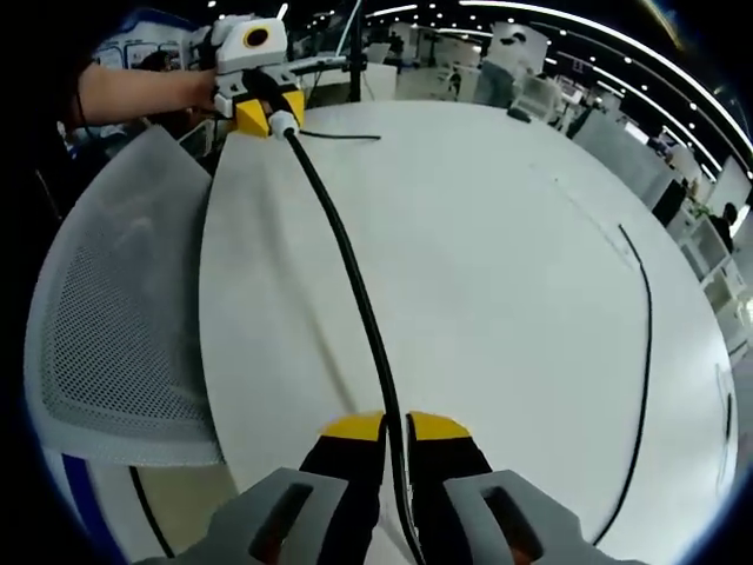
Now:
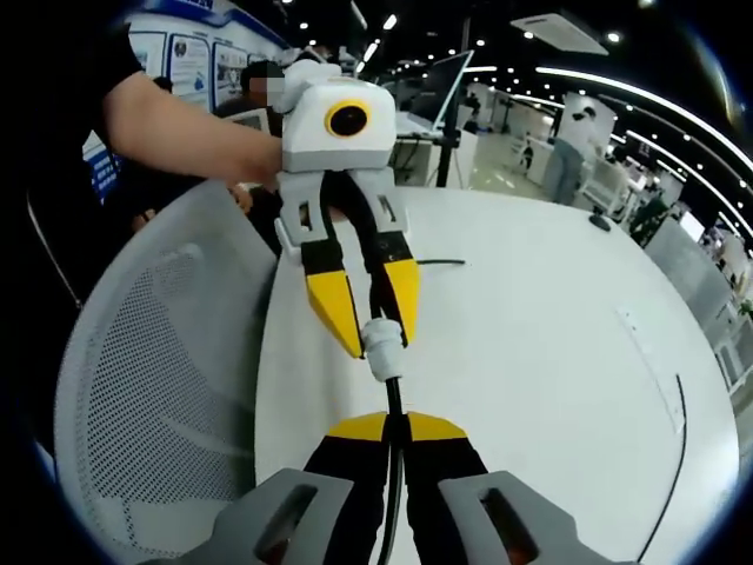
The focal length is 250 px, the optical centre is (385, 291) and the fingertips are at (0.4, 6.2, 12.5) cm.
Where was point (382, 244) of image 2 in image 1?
[278, 91]
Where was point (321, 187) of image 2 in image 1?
[242, 76]
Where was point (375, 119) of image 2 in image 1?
[273, 34]
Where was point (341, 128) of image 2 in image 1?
[253, 42]
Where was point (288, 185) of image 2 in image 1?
[222, 79]
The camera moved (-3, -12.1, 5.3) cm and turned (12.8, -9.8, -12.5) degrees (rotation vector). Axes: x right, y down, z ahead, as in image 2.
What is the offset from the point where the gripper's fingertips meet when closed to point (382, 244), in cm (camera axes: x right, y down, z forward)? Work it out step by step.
Same point in image 1: (278, 91)
Lens distortion: too large to triangulate
Depth by eye ≈ 14.8 cm
Right of the camera = (x - centre x) · depth / focal length = (382 - 385) · 14.8 / 250 = -0.2 cm
Down from the camera = (y - centre y) · depth / focal length = (244 - 291) · 14.8 / 250 = -2.8 cm
Offset = (right, down, depth) - fingertips = (-0.2, -2.8, 14.8) - (0.4, 6.2, 12.5) = (-0.6, -9.0, 2.3) cm
Between the fingers? no
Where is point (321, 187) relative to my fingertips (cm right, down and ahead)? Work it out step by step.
Same point in image 1: (242, 76)
Lens distortion: too large to triangulate
Depth by eye ≈ 15.9 cm
Right of the camera ≈ -4.5 cm
Down from the camera ≈ -7.3 cm
Offset = (right, down, depth) - fingertips = (-4.5, -7.3, 15.9) - (0.4, 6.2, 12.5) = (-4.9, -13.5, 3.4) cm
Between the fingers? no
